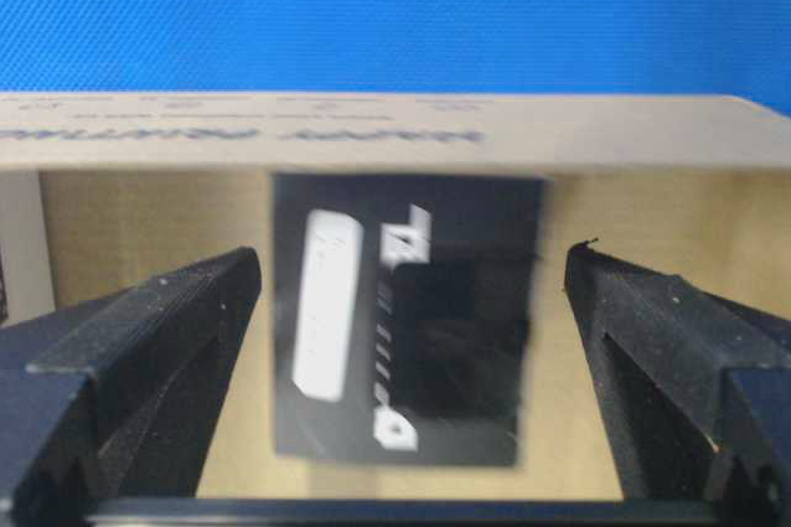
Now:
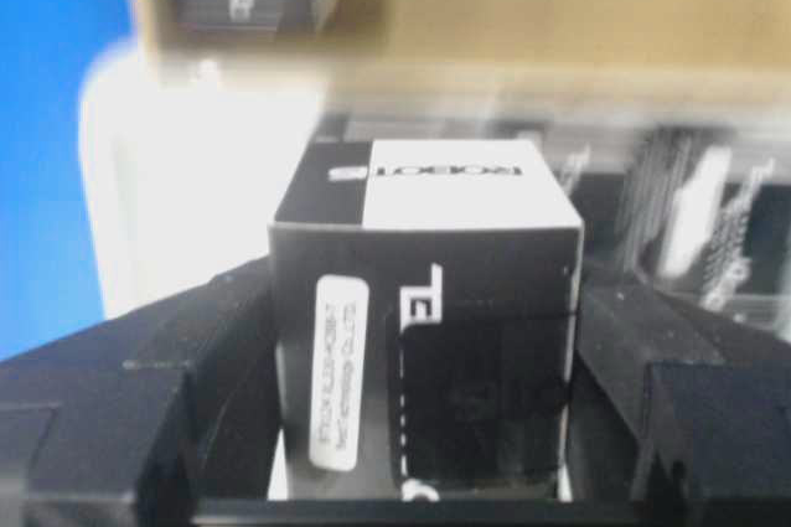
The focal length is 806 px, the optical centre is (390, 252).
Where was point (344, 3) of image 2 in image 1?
out of view
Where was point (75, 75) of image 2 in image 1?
out of view
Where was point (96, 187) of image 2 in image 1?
out of view
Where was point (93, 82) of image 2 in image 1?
out of view
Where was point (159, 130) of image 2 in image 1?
out of view
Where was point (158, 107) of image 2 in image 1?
out of view
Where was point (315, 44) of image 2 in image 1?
out of view
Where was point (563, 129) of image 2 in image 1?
out of view
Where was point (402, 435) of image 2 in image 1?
moved
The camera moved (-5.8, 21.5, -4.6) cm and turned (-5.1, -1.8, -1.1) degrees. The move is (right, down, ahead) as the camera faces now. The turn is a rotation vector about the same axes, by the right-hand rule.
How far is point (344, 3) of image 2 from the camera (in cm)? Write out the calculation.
Same point in image 1: out of view, so can't triangulate
Depth ≈ 30.6 cm
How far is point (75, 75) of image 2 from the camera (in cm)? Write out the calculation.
Same point in image 1: out of view, so can't triangulate
Depth ≈ 32.5 cm
